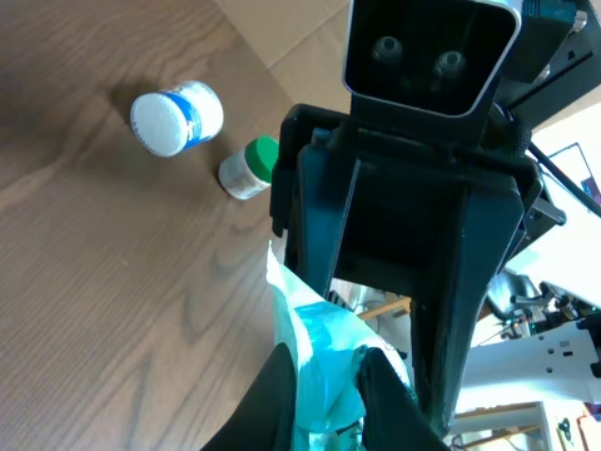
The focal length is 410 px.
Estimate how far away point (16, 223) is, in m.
0.359
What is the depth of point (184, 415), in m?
0.416
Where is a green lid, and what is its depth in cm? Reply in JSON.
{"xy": [261, 152], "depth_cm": 55.7}
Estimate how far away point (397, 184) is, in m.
0.146
